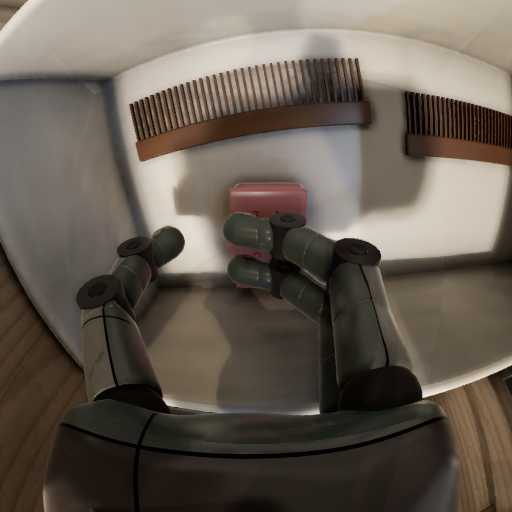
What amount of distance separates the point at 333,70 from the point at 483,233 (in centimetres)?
17.8

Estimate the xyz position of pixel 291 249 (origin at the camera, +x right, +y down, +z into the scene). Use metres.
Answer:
(0.014, -0.003, 0.092)

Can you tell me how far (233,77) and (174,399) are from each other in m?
0.182

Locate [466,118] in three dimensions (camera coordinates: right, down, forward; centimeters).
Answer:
(14.2, -9.3, 9.8)

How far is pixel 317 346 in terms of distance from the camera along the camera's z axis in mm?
126

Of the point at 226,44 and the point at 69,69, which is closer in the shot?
the point at 69,69

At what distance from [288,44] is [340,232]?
12.6cm

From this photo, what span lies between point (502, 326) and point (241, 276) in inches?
7.10

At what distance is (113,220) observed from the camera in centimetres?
14.1

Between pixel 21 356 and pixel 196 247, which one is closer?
pixel 21 356

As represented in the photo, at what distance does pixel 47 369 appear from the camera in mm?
81

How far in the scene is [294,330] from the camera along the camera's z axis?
5.47 inches

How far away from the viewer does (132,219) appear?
0.164m

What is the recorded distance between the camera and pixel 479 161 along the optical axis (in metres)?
0.112

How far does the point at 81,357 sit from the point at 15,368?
0.042m

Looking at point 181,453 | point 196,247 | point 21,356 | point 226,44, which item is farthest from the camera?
point 196,247

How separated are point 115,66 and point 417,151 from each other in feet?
0.641

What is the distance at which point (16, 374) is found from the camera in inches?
2.40

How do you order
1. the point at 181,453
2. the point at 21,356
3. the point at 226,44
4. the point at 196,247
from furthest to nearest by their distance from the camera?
the point at 196,247, the point at 226,44, the point at 21,356, the point at 181,453

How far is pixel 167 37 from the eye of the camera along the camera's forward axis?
0.081m

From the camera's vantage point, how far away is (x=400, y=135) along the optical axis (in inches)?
4.63

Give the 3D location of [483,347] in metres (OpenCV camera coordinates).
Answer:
(0.138, 0.056, 0.091)

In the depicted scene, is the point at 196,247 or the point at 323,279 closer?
the point at 323,279
